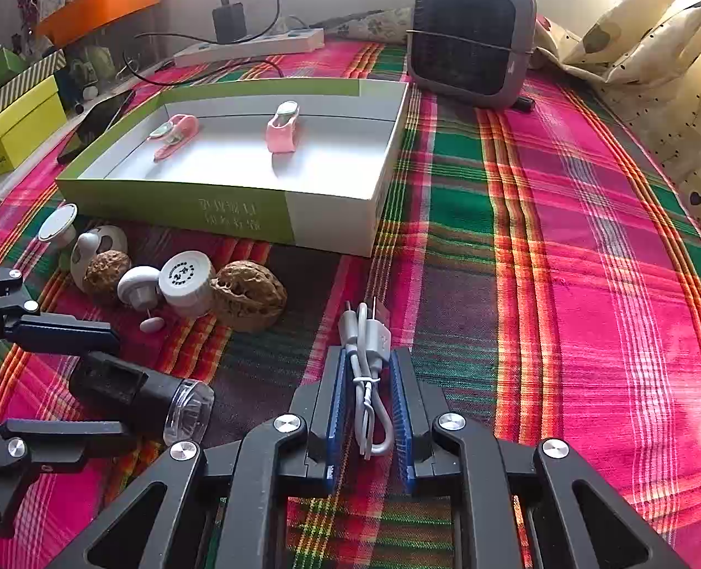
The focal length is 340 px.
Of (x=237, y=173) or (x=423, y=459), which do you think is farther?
(x=237, y=173)

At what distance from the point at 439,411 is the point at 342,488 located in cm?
4.8

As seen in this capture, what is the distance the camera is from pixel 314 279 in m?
0.157

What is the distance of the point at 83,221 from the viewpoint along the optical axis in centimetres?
19.7

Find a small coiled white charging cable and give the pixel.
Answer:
(367, 371)

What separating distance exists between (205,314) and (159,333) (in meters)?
0.026

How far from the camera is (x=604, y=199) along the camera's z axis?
0.190 m

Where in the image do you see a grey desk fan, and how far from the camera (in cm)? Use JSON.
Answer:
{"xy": [472, 35], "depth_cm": 21.9}

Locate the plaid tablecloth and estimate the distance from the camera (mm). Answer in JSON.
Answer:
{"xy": [588, 289], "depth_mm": 146}

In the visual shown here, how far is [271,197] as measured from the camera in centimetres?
14.3

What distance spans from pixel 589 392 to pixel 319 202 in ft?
0.471

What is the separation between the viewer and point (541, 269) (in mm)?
155

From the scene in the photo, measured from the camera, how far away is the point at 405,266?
159mm

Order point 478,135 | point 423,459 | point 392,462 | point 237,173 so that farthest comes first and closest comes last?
point 478,135, point 237,173, point 392,462, point 423,459

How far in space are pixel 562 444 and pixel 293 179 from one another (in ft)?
0.637

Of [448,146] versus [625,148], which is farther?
[625,148]

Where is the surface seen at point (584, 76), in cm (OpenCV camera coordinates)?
(32.2, -28.6, 32.0)

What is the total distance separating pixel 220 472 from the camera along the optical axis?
6.6 cm

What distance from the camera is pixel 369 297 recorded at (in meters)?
0.150

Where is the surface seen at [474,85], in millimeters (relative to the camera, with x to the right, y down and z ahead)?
(109, -178, 251)

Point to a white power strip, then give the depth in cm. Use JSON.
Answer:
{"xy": [251, 47], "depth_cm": 40.7}
